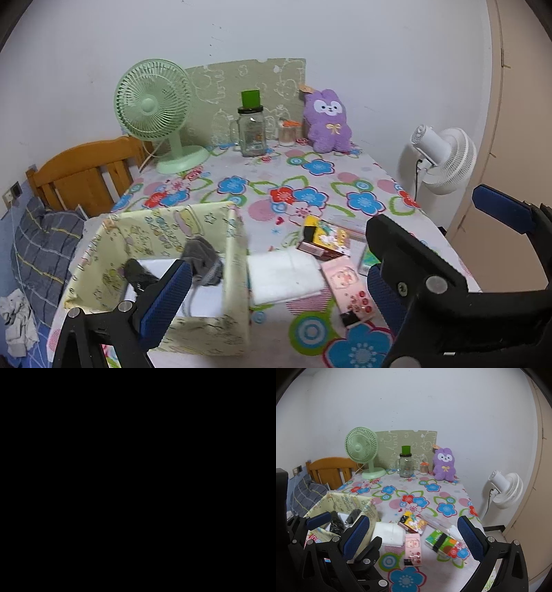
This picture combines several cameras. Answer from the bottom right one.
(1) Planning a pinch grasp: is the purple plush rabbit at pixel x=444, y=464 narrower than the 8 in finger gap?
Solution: yep
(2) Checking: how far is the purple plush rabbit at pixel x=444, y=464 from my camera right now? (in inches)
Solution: 23.2
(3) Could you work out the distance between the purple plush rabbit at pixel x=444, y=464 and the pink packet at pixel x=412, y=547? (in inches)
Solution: 19.2
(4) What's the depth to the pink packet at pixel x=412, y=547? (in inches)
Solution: 9.2
